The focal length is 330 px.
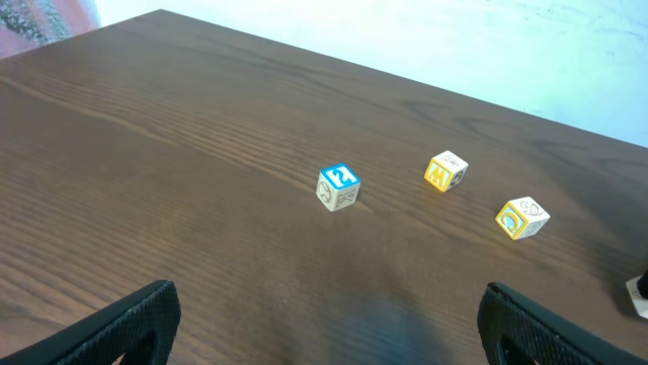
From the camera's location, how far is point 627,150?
20.39 inches

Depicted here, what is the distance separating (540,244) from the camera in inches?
13.01

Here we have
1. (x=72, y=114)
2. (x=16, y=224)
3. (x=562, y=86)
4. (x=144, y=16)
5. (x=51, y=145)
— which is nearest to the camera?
(x=16, y=224)

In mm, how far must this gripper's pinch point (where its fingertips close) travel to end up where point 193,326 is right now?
165

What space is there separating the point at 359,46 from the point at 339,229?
0.423m

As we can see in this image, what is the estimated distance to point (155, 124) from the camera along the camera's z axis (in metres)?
0.373

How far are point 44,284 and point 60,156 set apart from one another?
0.144 m

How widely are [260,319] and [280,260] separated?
2.03 inches

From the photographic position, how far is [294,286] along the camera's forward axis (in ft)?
0.833

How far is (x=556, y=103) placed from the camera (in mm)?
561

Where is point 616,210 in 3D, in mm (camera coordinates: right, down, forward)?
(350, 33, 394)

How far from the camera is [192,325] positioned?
8.67 inches

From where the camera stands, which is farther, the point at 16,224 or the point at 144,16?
the point at 144,16

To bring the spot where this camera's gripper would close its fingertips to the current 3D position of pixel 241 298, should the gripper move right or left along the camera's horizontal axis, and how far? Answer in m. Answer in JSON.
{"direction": "left", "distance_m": 0.062}

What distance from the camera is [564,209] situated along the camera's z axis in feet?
1.245

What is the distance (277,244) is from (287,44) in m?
0.456

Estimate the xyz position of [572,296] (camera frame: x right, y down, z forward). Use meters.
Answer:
(0.218, 0.101, 0.289)

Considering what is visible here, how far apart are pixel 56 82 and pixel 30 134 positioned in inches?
4.32

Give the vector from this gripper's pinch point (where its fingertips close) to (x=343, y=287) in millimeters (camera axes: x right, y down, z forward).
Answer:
(14, 49, 165)

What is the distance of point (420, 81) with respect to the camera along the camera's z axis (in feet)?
1.993

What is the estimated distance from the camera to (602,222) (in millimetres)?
373

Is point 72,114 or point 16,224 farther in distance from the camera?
point 72,114

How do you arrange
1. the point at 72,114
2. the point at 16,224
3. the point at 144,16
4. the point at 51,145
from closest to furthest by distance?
the point at 16,224 < the point at 51,145 < the point at 72,114 < the point at 144,16

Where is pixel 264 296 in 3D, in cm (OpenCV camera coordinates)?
(-4.6, 8.4, 24.4)

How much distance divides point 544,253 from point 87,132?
484 millimetres

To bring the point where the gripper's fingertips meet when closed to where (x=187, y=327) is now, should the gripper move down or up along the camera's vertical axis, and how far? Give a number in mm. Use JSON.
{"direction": "down", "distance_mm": 63}

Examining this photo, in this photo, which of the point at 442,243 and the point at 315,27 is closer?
the point at 442,243
